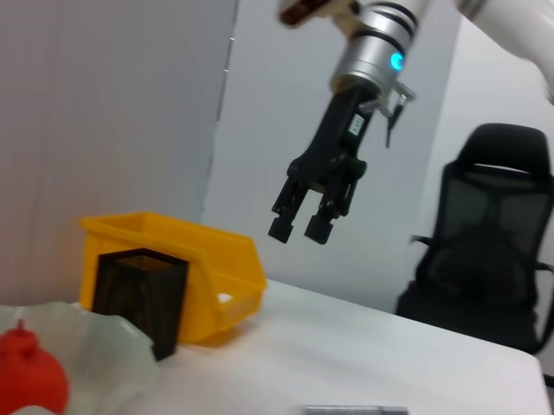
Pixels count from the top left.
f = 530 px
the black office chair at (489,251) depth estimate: 2.24 metres.
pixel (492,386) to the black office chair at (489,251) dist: 1.70 metres.
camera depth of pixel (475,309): 2.14 metres.
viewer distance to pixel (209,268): 0.60 metres.
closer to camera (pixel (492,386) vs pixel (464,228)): Pixel (492,386).
